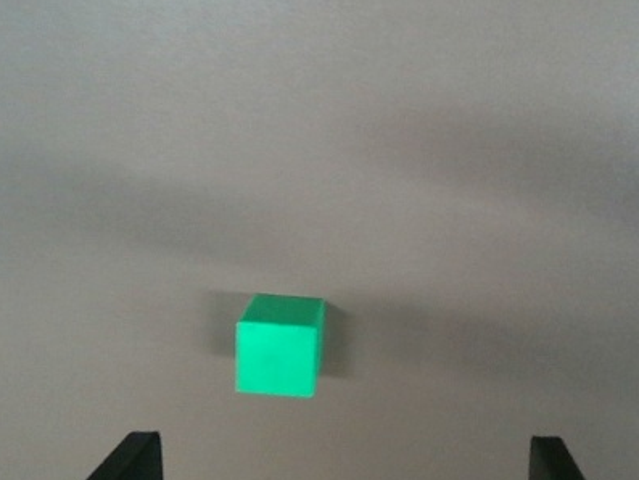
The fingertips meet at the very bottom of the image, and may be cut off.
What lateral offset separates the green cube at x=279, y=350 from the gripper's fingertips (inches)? Left by 1.4 inches
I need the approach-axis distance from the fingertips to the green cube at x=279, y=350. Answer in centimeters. Roughly 10.5 centimeters
